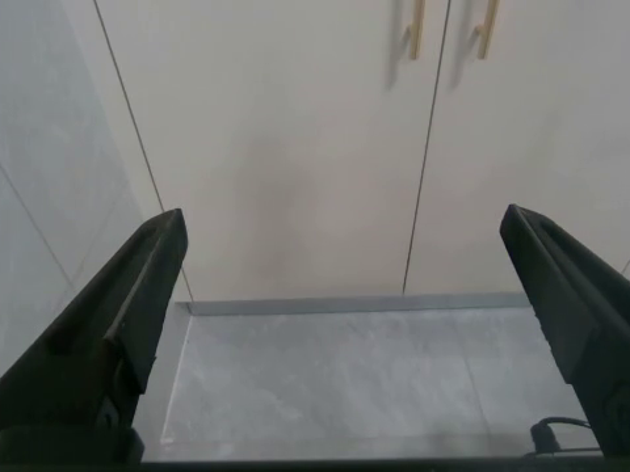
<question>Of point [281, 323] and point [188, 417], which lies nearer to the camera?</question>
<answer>point [188, 417]</answer>
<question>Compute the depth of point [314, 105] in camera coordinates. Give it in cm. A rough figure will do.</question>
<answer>58</answer>
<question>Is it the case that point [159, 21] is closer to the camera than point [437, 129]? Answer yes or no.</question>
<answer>yes</answer>
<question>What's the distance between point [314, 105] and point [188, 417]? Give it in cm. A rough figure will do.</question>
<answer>61</answer>
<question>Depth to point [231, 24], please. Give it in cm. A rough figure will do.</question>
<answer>51</answer>
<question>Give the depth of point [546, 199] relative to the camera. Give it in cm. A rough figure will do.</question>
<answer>68</answer>
